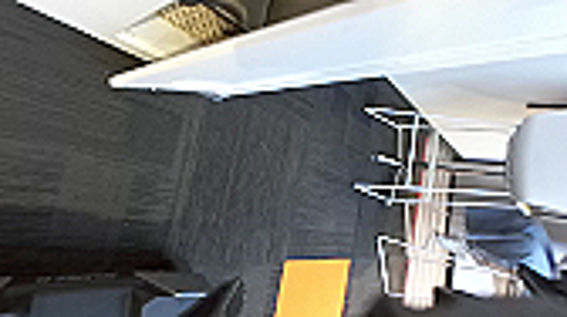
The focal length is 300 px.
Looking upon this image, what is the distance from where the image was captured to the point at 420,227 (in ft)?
9.502

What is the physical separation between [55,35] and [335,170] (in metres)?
1.387

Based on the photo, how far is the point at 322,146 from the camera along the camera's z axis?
163.1 cm

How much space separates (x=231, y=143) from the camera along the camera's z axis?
1149 millimetres

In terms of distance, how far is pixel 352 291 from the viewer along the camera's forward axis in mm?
1987

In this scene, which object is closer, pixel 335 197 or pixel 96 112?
pixel 96 112

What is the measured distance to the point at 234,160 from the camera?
1.170 metres

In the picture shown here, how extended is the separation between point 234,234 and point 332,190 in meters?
0.739

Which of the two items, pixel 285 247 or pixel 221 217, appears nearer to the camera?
pixel 221 217

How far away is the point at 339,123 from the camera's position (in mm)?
1743

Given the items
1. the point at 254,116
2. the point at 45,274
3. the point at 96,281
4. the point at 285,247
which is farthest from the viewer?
the point at 285,247

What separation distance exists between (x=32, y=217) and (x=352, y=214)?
64.08 inches

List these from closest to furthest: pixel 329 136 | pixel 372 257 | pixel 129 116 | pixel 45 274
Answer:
pixel 45 274 < pixel 129 116 < pixel 329 136 < pixel 372 257

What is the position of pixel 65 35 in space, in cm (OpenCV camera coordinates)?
(-52.3, -32.1, 73.4)

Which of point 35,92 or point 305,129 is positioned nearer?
point 35,92

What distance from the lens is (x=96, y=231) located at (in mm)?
813

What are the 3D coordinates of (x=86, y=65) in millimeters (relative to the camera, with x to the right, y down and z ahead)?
(-496, -259, 770)

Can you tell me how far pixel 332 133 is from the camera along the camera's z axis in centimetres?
170.1

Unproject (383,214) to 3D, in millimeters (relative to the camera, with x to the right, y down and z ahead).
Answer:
(791, 364, 2314)

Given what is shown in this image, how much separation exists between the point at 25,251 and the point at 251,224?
73.6 cm

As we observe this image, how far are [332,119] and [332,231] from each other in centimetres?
64.2

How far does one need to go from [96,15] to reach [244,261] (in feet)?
3.159

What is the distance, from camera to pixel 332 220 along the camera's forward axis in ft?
5.766
